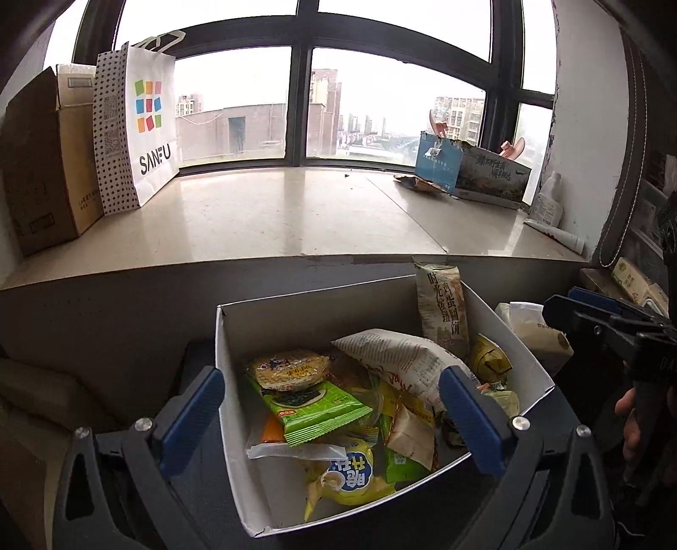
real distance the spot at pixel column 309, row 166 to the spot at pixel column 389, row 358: 0.656 metres
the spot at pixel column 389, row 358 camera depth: 0.243 metres
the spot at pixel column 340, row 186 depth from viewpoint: 0.557 metres
